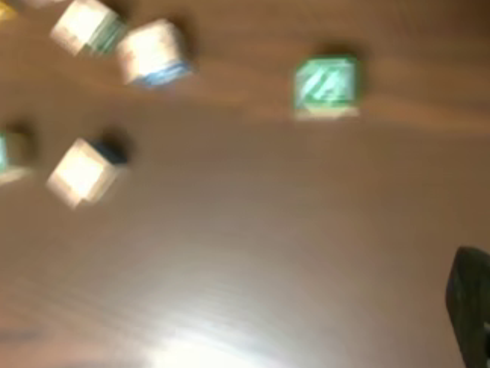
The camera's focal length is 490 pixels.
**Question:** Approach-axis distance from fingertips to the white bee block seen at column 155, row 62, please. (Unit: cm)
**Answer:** 24.0 cm

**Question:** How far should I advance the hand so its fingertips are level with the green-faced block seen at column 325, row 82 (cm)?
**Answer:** 20.2 cm

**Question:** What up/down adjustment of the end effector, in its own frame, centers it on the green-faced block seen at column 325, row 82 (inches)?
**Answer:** down 1.3 in

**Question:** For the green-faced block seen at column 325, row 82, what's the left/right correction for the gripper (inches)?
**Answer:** right 3.0 in

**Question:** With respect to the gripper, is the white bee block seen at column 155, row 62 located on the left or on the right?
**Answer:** left

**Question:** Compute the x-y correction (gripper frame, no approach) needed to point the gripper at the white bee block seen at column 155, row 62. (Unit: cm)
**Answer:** left 2.8 cm / down 3.5 cm

